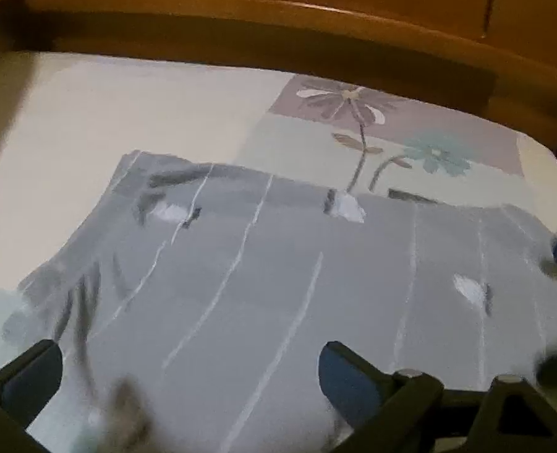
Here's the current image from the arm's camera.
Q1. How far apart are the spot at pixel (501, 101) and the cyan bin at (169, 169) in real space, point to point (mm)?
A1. can't see any cyan bin

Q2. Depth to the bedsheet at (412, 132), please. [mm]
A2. 379

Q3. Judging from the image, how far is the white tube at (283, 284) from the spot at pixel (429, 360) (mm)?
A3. not in frame

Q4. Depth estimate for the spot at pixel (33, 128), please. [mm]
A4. 347

